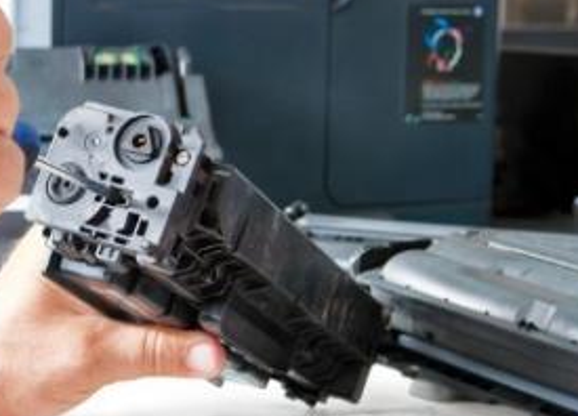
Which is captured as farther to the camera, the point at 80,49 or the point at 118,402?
the point at 80,49

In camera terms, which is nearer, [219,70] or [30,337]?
[30,337]

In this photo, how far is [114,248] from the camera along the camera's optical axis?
35.2 inches

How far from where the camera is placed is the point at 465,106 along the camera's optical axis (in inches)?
70.9

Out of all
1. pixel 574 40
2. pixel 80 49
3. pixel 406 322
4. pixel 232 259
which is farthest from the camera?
pixel 574 40

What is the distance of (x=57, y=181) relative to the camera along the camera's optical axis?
0.90 metres

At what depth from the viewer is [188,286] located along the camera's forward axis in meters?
0.94

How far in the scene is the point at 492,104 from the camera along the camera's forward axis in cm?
184

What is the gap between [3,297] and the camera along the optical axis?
1022mm

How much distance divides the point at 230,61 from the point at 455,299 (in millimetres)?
644

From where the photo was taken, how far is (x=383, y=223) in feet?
4.13

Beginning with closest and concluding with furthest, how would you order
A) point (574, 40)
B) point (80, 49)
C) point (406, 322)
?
1. point (406, 322)
2. point (80, 49)
3. point (574, 40)

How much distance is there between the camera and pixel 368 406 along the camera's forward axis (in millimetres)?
1101

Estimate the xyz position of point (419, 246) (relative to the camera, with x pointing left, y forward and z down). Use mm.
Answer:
(-89, 1189, 27)

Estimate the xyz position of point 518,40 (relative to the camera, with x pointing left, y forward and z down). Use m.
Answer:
(-0.35, 2.72, -0.26)

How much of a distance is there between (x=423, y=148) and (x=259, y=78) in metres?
0.20

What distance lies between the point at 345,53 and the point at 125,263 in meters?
0.84

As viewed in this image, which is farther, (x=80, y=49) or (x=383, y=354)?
(x=80, y=49)

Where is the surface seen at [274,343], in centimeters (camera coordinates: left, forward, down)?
(1, 102, 8)

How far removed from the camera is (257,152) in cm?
168

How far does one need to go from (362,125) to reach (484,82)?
0.16m

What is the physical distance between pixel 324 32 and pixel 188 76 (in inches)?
6.7

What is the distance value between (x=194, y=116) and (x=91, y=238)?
2.30ft
